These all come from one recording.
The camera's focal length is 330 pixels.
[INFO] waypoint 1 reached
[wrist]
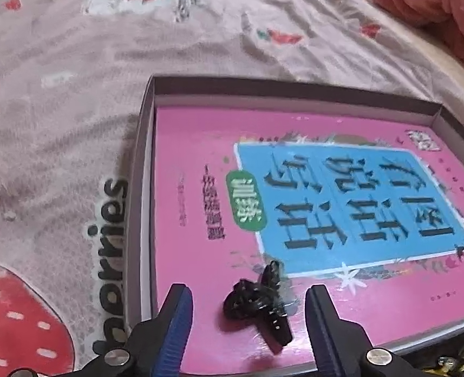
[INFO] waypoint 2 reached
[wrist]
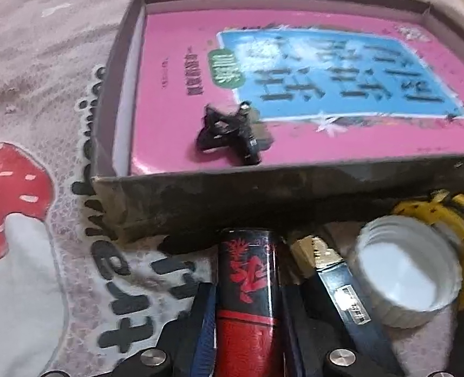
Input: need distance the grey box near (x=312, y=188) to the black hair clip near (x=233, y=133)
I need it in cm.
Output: 5 centimetres
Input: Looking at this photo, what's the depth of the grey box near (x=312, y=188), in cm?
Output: 13 centimetres
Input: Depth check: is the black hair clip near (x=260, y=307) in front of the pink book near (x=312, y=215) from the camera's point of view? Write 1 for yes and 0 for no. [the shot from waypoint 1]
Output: 1
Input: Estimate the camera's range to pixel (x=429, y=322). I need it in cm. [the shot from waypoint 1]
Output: 15 centimetres
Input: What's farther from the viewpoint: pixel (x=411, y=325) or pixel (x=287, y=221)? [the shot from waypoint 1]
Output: pixel (x=287, y=221)
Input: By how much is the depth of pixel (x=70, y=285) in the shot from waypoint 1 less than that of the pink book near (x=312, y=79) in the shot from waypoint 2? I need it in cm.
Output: 5 centimetres
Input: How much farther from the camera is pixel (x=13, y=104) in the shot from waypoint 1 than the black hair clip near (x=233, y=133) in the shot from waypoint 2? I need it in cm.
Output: 9 centimetres
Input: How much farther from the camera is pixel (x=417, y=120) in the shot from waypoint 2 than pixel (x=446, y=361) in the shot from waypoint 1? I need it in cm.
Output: 6 centimetres
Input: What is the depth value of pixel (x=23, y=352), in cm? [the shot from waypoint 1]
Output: 12 centimetres
